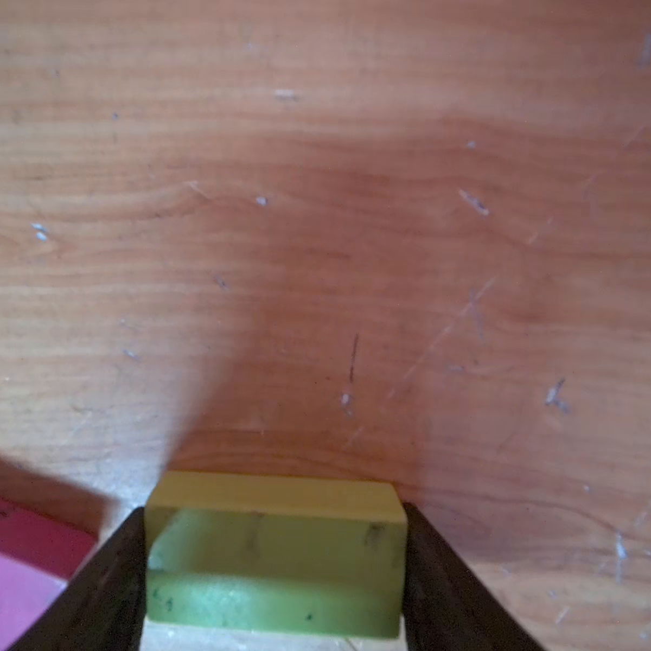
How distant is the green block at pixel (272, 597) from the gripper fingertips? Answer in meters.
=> 0.015 meters
